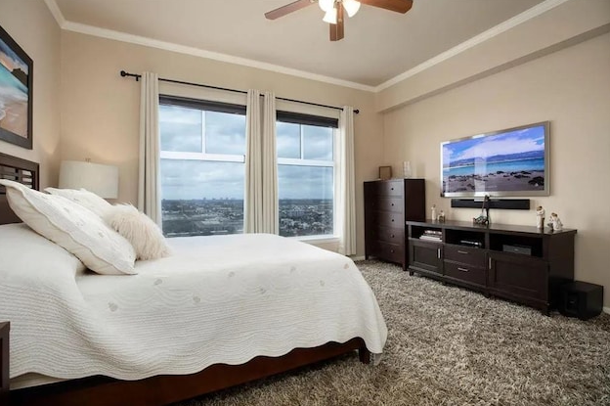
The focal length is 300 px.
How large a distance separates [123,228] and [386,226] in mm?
3560

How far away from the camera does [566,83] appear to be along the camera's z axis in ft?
9.52

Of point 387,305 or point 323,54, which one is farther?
point 323,54

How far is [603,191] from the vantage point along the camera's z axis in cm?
267

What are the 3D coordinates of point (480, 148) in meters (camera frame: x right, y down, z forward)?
(2.12, -0.66, 3.63)

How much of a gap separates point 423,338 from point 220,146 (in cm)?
313

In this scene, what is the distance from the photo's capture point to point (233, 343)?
4.66ft

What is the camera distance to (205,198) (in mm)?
3831

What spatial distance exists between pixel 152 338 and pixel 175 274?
0.91 ft

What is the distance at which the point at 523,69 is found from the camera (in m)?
3.22

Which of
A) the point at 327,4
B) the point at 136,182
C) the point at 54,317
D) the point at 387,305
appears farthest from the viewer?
the point at 136,182

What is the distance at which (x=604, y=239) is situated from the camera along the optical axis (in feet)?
8.74

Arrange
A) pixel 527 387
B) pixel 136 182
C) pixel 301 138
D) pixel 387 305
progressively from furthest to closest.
pixel 301 138 → pixel 136 182 → pixel 387 305 → pixel 527 387

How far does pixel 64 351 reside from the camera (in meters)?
1.09

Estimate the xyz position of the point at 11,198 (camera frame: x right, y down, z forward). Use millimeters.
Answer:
(-1199, -20, 1203)

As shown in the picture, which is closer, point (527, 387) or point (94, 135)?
point (527, 387)

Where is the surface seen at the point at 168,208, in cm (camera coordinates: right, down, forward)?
(-167, 7, 364)

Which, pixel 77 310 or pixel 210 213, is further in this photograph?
pixel 210 213

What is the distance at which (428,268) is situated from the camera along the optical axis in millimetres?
3657

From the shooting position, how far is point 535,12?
2.88m

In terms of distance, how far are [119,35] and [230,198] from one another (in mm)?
2176

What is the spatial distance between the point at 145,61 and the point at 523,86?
13.8ft

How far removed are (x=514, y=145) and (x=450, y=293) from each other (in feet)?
5.82
